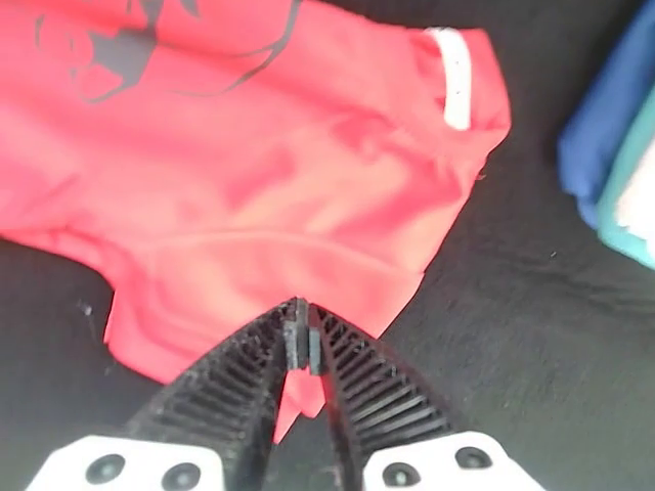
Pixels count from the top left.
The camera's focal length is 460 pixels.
Query: The spot at (625,381) — depth, in centimetres? No need to be exact. Format: JSON
Result: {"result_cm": 26}
Query: What is the distance between the camera and the spot at (411,115), in centimetres? No need to be exact. Format: JSON
Result: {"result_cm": 21}
Query: What depth would a depth sensor at the camera report for the spot at (330,105), in centimetres? No need to be exact. Format: JSON
Result: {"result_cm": 21}
Query: Please tell me whether the spot at (58,323) or the spot at (129,449) is farther from the camera. Format: JSON
Result: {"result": "spot at (58,323)"}
Query: Would the spot at (392,50) be more than 43cm from the camera in this shot? Format: JSON
Result: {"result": false}
Query: Roughly how far is the spot at (411,115) from the spot at (330,105) in the actual scene, in centimetres? No need to be exact. Format: JSON
Result: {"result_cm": 4}
Query: Let me know the depth of the spot at (543,241). (in centimetres) No need to be exact. Format: JSON
Result: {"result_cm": 24}
